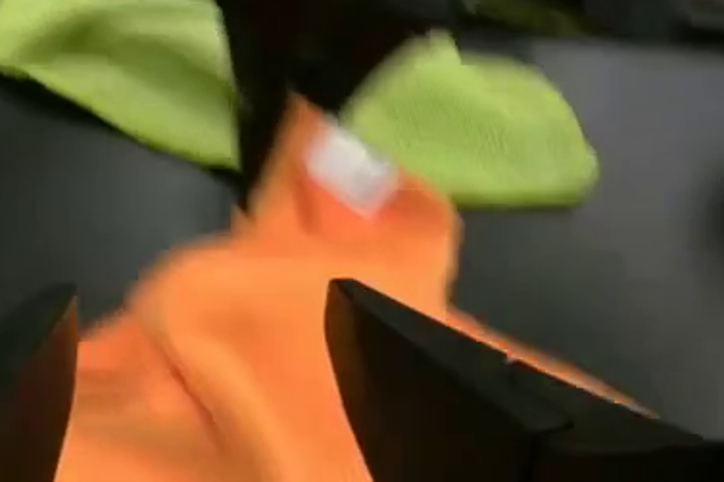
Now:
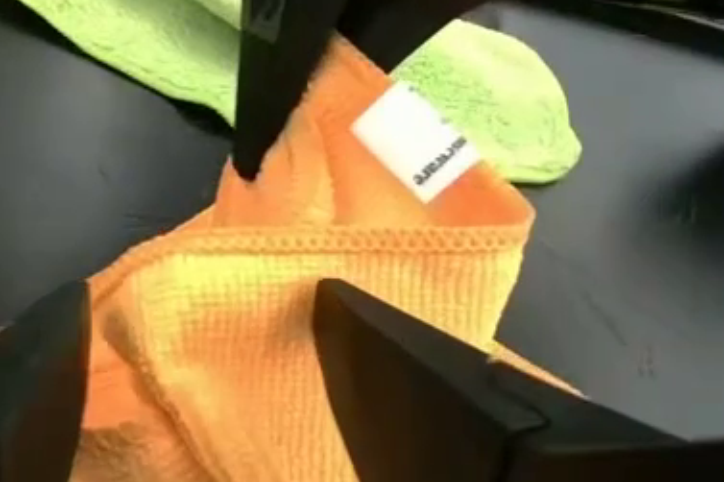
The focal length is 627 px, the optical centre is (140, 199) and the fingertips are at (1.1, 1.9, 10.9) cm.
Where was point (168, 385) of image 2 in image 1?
[187, 365]
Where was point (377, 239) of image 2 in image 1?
[337, 245]
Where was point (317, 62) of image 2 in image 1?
[280, 116]
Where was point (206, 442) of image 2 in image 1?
[220, 410]
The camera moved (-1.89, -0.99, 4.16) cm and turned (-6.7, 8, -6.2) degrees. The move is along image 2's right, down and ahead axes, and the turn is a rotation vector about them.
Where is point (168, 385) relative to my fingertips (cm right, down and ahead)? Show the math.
In image 1: (187, 365)
Lens distortion: small
Corrected for the turn = (187, 365) rotated by (6.7, -8, 6.2) degrees = (85, 288)
Parallax in y = 288 - 385 = -97 px
Pixels from centre = 288 - 199 = 89 px
Depth = (focal length · move down - pixels from centre · move ahead) / parallax = (627 · (-0.99) - 89 · 4.16) / (-97) = (-620.73 - 370.24) / (-97) = -990.97 / (-97) = 10.2 cm
Right of the camera = (x - centre x) · depth / focal length = (168 - 140) · 10.2 / 627 = 0.5 cm
Down from the camera = (y - centre y) · depth / focal length = (385 - 199) · 10.2 / 627 = 3.0 cm
From the fingertips = (right, down, depth) - fingertips = (0.5, 3.0, 10.2) - (1.1, 1.9, 10.9) = (-0.6, 1.1, -0.7) cm
Between the fingers? yes
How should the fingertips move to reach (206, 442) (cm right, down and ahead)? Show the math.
In image 1: (220, 410)
Lens distortion: small
Corrected for the turn = (220, 410) rotated by (6.7, -8, 6.2) degrees = (112, 333)
Parallax in y = 333 - 442 = -109 px
Pixels from centre = 333 - 199 = 134 px
Depth = (focal length · move down - pixels from centre · move ahead) / parallax = (627 · (-0.99) - 134 · 4.16) / (-109) = (-620.73 - 557.44) / (-109) = -1178.17 / (-109) = 10.8 cm
Right of the camera = (x - centre x) · depth / focal length = (206 - 140) · 10.8 / 627 = 1.1 cm
Down from the camera = (y - centre y) · depth / focal length = (442 - 199) · 10.8 / 627 = 4.2 cm
From the fingertips = (right, down, depth) - fingertips = (1.1, 4.2, 10.8) - (1.1, 1.9, 10.9) = (0.0, 2.3, -0.1) cm
Between the fingers? no
